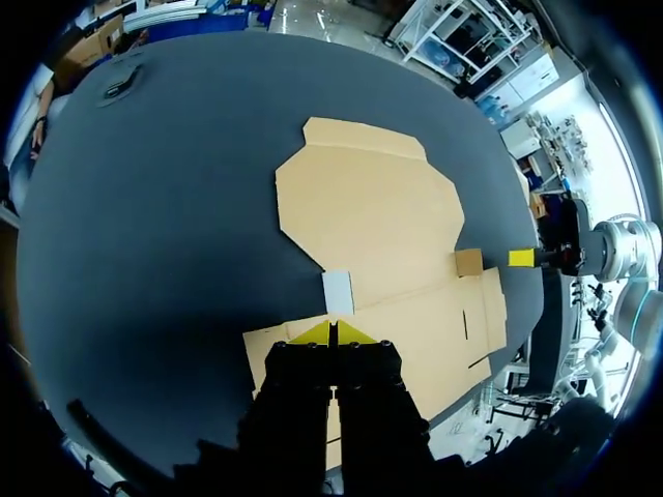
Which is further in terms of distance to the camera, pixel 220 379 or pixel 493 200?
pixel 493 200

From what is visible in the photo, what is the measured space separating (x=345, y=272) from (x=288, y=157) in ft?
0.421

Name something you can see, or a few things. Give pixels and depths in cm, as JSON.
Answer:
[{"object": "box", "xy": [373, 217], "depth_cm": 22.7}]

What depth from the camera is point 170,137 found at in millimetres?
165

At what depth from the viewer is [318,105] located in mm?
242

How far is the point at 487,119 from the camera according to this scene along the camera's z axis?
1.706 feet

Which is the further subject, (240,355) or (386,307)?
(386,307)

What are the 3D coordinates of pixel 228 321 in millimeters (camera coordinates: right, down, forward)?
(-86, 64, 156)

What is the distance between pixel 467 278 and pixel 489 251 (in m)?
0.095

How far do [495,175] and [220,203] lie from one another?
21.76 inches

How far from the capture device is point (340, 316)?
0.191m

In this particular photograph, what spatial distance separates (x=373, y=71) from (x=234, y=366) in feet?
1.591

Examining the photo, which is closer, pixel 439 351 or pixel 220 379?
pixel 220 379

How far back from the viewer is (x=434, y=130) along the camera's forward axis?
32.8cm

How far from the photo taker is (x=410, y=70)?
1.259 ft

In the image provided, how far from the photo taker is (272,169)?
200 mm

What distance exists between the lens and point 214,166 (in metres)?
0.179

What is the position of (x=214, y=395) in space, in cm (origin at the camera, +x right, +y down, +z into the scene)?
(-10.2, 13.1, 13.3)
